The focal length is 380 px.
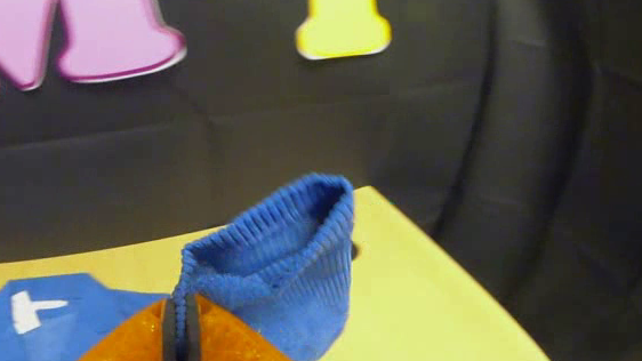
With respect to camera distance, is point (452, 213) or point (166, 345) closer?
point (166, 345)

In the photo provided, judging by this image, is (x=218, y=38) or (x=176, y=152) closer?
(x=218, y=38)

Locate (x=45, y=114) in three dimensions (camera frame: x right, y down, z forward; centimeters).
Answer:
(-34.0, -9.3, 35.5)

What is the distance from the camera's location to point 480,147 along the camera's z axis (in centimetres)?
79.7

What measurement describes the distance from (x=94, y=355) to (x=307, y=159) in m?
0.540

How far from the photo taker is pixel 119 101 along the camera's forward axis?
1.310 ft

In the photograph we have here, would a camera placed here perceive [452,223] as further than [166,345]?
Yes

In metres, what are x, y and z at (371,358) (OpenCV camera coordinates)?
(0.080, 0.228, 0.383)

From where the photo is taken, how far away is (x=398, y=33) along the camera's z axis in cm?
56.8

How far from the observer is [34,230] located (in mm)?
439

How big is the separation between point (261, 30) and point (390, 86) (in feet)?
0.863

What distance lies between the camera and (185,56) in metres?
0.413

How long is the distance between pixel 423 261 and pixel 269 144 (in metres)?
0.314

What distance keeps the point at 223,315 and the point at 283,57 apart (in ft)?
1.445

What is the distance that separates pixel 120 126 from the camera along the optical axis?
0.419 meters

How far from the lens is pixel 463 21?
2.096 ft

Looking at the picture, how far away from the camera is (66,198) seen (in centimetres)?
43.7
